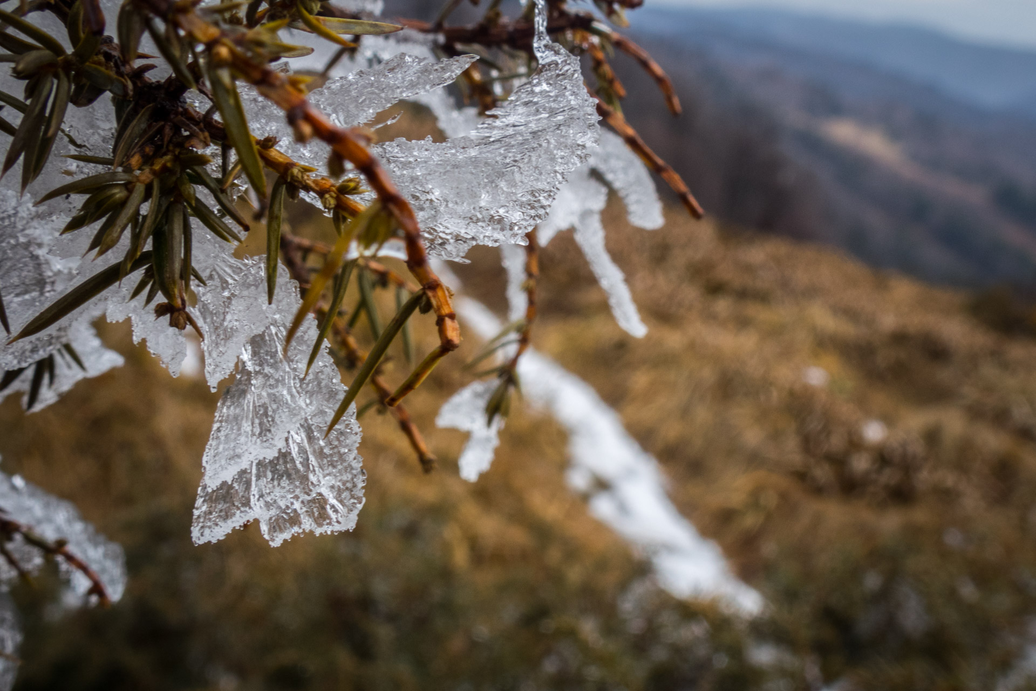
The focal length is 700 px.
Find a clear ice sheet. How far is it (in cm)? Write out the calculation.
Pixel: (281, 443)
Edges: (271, 544), (293, 283)
Size in pixels = sqrt((293 - 271)^2 + (544 - 283)^2) = 262 px
Real size ≈ 3.5 cm
Distance from the camera = focal length * real size / size in pixels = 700 * 3.5 / 262 = 9.4 cm
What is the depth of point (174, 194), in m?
0.09
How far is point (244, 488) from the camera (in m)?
0.09
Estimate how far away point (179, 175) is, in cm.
9.3
